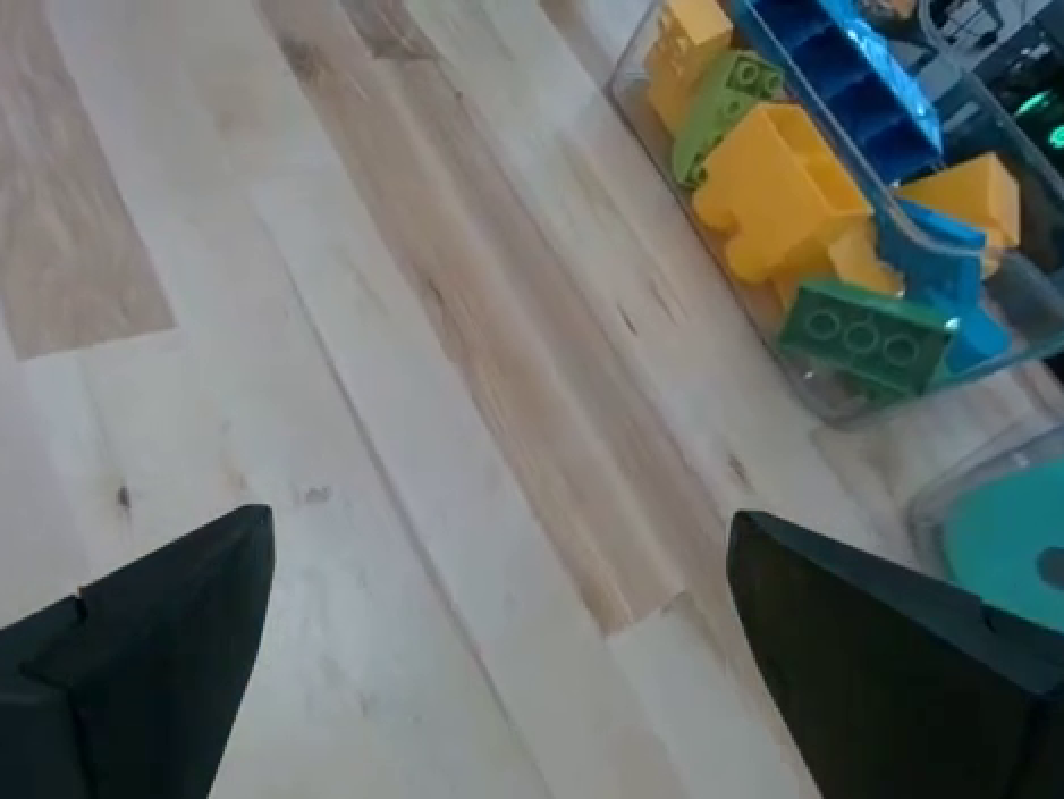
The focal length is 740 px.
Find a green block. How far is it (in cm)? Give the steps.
Position in the image: (872, 332)
Edge pixels: (851, 373), (883, 295)
Size in pixels = √((883 - 851)² + (373 - 295)²) = 84 px
Physical size ≈ 3.6 cm
Depth = focal length · physical size / size in pixels = 740 · 3.6 / 84 = 31.7 cm
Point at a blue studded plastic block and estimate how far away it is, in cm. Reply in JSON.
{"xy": [942, 273], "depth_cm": 33.4}
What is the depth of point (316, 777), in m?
0.190
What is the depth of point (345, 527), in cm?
22.5
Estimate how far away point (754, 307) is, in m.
0.354
